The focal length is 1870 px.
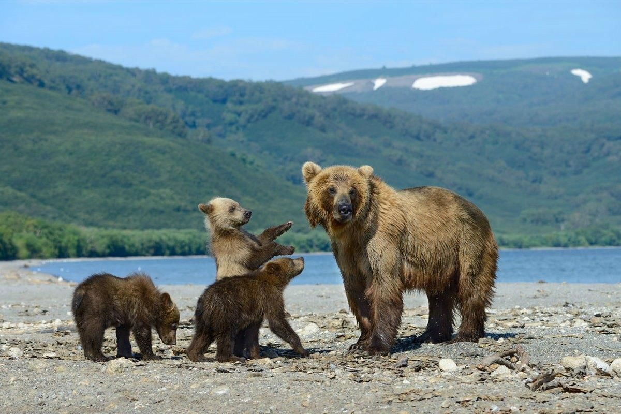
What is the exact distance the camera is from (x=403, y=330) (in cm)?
2217

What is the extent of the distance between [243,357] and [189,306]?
1605cm

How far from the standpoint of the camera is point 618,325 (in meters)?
22.0

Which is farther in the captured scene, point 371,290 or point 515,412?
point 371,290

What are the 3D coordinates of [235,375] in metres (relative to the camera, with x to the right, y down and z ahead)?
(-0.63, 1.43, 15.77)

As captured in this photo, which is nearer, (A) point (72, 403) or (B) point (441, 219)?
(A) point (72, 403)

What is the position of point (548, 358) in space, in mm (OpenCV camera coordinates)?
(2176, 1385, 17094)

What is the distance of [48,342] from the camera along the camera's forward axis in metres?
20.9

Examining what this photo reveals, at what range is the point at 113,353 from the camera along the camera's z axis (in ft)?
64.4

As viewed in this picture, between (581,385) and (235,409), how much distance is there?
8.79ft

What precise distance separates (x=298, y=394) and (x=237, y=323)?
3.40 meters

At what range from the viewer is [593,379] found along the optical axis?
14727 millimetres

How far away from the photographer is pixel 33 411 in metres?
14.0

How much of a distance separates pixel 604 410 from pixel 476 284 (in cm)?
673

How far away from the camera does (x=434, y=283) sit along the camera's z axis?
1920 centimetres

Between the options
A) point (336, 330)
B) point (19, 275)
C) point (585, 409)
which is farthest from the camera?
point (19, 275)

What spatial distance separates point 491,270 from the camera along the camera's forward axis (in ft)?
64.7

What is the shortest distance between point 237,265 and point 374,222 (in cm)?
200

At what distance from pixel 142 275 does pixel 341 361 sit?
2.80 meters

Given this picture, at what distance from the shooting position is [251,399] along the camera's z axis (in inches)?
554

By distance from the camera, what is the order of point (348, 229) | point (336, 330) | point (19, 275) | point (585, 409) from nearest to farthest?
point (585, 409), point (348, 229), point (336, 330), point (19, 275)

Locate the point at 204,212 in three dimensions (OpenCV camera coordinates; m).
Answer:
(-1.17, 0.06, 20.48)
